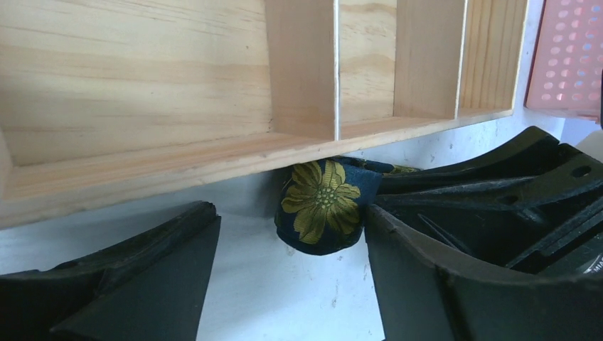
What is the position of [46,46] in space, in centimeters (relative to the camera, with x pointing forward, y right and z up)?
(10.1, -8.4, 4.2)

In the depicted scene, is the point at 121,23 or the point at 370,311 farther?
the point at 370,311

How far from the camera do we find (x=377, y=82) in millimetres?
212

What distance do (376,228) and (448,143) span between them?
221 mm

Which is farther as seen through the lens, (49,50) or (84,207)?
(49,50)

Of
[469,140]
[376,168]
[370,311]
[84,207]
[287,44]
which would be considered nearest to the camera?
[84,207]

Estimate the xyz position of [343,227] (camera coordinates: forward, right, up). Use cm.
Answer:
(15.0, 2.1, -2.6)

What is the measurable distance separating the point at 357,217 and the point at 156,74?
11.1cm

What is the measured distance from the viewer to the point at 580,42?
380 mm

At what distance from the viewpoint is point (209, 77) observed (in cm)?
13.7

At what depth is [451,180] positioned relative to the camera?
0.650 feet

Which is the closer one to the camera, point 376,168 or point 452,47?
point 452,47

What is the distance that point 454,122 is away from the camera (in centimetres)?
19.6

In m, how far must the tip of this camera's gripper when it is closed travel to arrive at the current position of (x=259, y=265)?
0.051

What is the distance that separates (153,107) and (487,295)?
0.416 feet

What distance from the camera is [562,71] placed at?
0.395 m

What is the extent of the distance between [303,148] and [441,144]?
224 mm

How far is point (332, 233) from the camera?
0.148 metres

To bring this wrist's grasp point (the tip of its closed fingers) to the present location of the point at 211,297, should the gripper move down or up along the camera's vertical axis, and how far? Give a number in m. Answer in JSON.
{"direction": "down", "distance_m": 0.049}

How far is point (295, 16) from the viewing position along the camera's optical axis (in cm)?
13.3

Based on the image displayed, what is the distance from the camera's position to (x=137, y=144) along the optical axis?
123mm

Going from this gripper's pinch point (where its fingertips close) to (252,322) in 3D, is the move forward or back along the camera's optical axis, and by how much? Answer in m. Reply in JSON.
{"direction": "forward", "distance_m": 0.035}

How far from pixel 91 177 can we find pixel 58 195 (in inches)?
0.51

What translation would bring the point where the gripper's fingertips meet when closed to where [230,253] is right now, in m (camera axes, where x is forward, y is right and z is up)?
(0.017, -0.032, -0.026)

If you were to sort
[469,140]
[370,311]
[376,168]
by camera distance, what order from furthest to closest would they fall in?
[469,140]
[370,311]
[376,168]

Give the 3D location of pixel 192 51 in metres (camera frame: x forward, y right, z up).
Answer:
(0.131, -0.046, 0.053)

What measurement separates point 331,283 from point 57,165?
0.183 meters
